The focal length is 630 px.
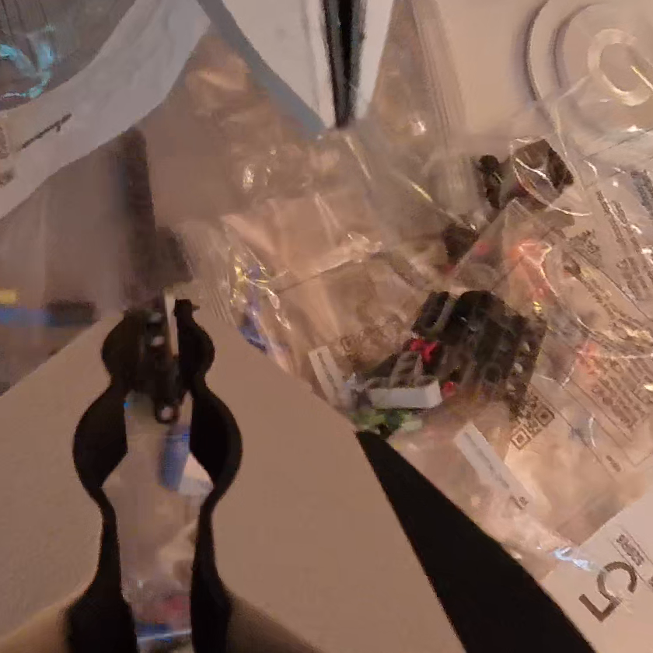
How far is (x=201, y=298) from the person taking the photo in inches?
8.63

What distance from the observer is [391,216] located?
256 millimetres

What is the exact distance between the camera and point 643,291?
29.5cm

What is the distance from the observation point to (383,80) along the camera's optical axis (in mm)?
275

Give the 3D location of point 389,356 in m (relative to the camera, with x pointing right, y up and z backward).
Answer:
(0.018, -0.012, -0.236)

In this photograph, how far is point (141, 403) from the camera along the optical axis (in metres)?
0.20

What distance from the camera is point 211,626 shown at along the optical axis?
0.232 ft

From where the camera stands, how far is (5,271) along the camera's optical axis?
0.624ft

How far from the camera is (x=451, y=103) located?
0.942ft

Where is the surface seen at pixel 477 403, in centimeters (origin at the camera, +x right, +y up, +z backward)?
(4.4, -2.6, -22.1)

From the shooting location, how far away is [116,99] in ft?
0.71
